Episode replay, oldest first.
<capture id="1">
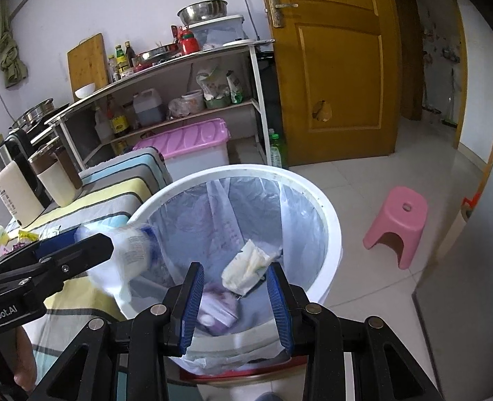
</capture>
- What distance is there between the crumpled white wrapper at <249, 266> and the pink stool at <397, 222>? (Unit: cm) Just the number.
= 60.4
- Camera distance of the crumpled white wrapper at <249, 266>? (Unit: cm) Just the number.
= 28.0
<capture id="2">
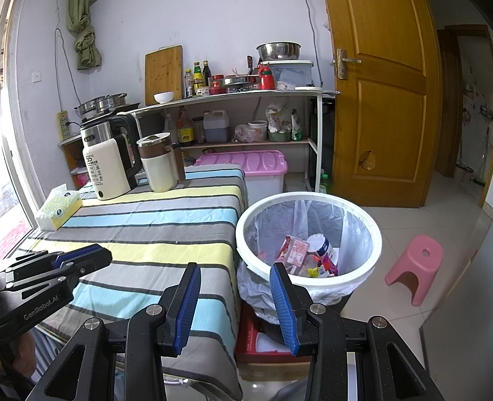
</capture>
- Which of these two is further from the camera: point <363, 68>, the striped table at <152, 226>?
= point <363, 68>
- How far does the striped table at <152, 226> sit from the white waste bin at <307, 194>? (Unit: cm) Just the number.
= 31.7
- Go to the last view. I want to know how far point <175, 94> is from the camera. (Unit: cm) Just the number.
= 130.6
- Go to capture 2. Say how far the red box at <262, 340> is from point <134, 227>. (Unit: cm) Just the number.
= 36.6
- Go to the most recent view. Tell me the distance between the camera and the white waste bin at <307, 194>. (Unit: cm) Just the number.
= 43.1
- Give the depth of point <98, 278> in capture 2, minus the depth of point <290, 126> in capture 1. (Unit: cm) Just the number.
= -84.0
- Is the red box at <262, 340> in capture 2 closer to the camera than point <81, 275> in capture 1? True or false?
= false
